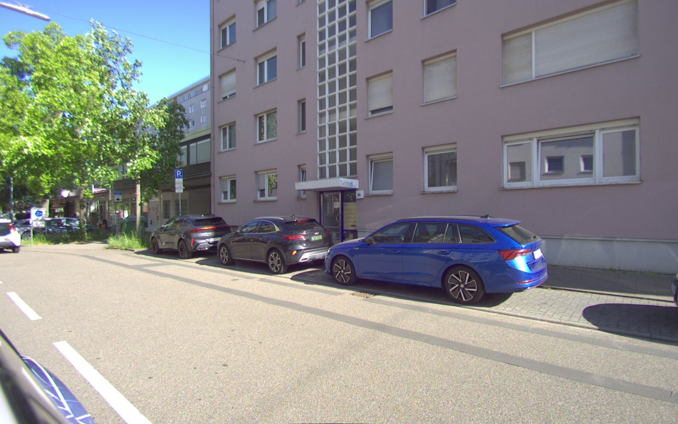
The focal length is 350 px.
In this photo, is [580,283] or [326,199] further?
[326,199]

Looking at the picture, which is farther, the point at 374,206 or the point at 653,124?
the point at 374,206

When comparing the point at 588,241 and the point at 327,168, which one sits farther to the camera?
the point at 327,168

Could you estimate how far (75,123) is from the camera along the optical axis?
70.6 feet

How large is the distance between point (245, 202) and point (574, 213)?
1387cm

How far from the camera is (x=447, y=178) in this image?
13873mm

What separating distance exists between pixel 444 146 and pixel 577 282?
5348 mm

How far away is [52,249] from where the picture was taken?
734 inches

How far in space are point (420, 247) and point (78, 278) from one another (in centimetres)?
844

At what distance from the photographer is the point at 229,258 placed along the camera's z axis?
11.0m

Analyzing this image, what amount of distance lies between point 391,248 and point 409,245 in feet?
1.26

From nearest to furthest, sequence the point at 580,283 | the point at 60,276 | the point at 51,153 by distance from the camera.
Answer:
the point at 580,283 < the point at 60,276 < the point at 51,153

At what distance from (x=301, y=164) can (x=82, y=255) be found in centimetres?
1030

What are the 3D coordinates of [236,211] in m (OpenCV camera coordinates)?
(-5.05, 0.05, 18.34)

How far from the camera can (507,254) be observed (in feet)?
18.3

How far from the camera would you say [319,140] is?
14.5m

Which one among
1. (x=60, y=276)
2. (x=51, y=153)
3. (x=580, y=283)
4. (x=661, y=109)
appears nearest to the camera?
(x=580, y=283)

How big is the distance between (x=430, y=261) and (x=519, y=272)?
4.68 ft

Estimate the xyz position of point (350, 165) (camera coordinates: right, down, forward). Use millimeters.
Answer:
(630, -1670, 13528)

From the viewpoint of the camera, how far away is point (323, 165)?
46.9ft

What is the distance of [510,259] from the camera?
553cm

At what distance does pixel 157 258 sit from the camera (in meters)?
14.1

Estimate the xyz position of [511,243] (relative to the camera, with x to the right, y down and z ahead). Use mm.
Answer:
(2859, 518, 5672)
